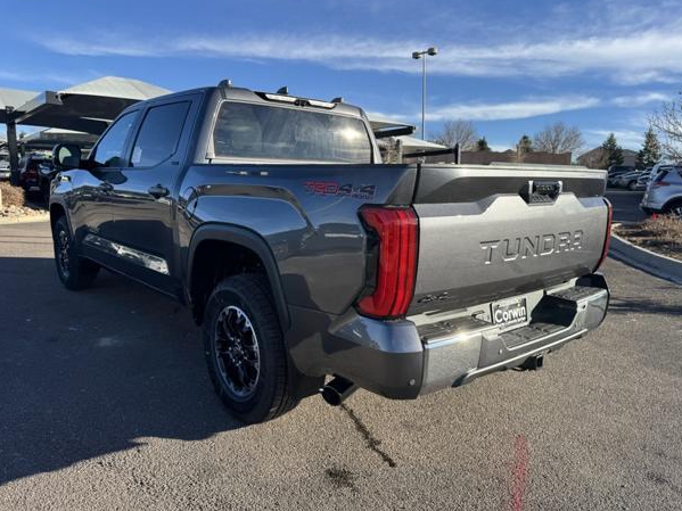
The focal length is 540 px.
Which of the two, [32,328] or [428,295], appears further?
[32,328]

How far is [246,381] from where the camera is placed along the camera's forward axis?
3248mm

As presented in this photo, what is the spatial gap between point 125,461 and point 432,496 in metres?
1.61

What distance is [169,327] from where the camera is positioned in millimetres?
5064

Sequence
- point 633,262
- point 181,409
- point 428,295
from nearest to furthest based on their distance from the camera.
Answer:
point 428,295, point 181,409, point 633,262

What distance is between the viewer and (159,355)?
14.3 feet

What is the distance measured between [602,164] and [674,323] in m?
57.7

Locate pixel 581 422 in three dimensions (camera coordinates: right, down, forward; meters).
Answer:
(1.49, 1.04, 3.34)

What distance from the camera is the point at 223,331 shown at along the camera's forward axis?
11.1ft

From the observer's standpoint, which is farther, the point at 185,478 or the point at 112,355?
the point at 112,355

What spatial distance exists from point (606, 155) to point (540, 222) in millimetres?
70773

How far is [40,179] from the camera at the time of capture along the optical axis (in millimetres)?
19252

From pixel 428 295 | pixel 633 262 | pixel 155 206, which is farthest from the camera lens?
pixel 633 262

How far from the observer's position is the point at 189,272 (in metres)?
3.62

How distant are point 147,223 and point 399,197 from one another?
2.61 m

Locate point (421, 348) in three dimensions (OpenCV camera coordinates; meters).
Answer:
(0.35, 0.40, 2.33)

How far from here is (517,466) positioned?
287 centimetres

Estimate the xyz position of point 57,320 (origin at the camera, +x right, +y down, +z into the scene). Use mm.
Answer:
(-2762, 632, 5271)

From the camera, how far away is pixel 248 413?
3140 mm

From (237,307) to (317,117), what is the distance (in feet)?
6.58

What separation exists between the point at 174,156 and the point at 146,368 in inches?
63.1

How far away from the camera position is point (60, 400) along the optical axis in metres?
3.54

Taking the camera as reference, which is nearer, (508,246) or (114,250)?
(508,246)
